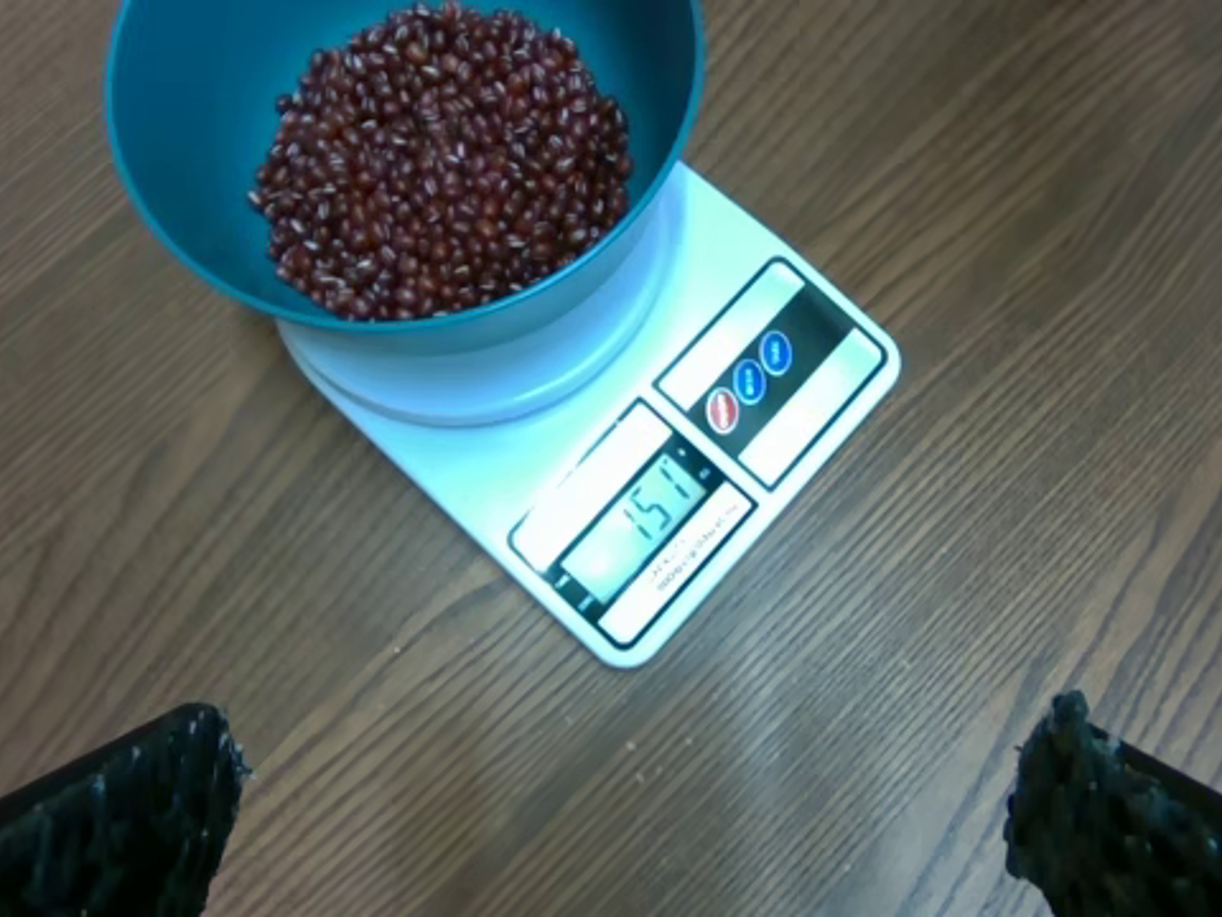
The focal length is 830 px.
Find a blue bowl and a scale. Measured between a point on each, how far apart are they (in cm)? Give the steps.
Blue bowl: pixel (210, 54), depth ≈ 25.9 cm
Scale: pixel (617, 441), depth ≈ 28.2 cm
Offset across the image ≈ 17.7 cm
Depth offset = 28.2 − 25.9 = 2.3 cm
Total distance = √(offset across the image² + depth offset²) = √(17.7² + 2.3²) = 17.8 cm
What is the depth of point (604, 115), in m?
0.280
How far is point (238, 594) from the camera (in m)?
0.294
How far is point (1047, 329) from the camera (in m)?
0.311
